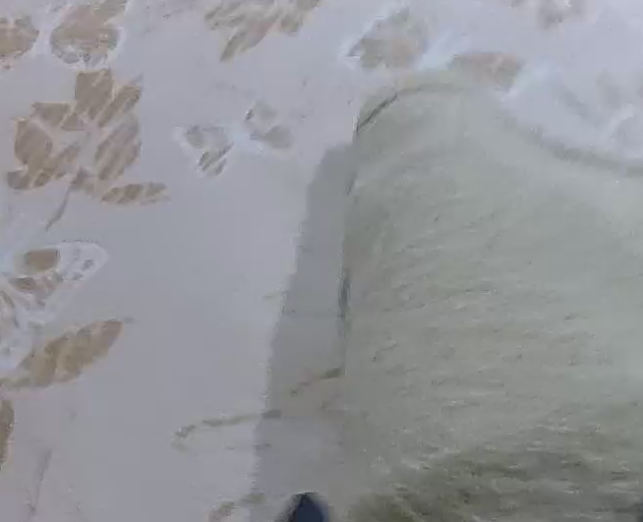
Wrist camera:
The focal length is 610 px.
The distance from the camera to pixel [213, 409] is 22.4 centimeters.
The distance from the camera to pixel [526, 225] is 19.3 centimeters.
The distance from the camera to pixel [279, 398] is 22.8 centimeters.
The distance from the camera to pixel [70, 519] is 19.6 centimeters.
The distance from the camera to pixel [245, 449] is 21.5 centimeters.
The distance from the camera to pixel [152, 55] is 37.1 centimeters.
